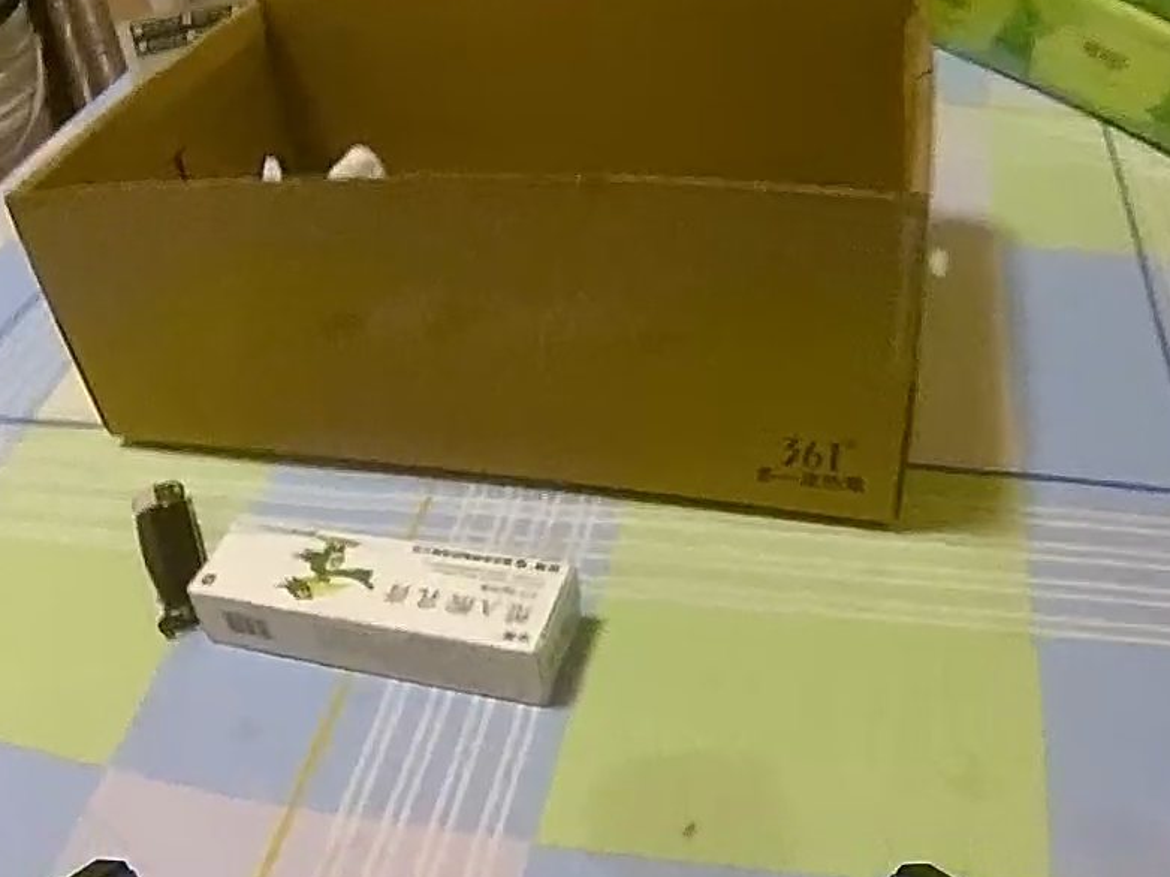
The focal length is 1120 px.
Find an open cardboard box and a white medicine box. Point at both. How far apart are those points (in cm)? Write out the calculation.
Open cardboard box: pixel (516, 319), depth ≈ 35.9 cm
White medicine box: pixel (389, 614), depth ≈ 35.0 cm
Difference in the image plane ≈ 10.4 cm
Depth difference = 35.9 - 35.0 = 0.9 cm
Straight-line distance = √(difference in the image plane² + depth difference²) = √(10.4² + 0.9²) = 10.4 cm
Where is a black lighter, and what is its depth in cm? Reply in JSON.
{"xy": [172, 566], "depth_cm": 40.8}
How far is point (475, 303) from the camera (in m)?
0.359
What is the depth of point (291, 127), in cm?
56.1
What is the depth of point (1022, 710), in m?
0.322
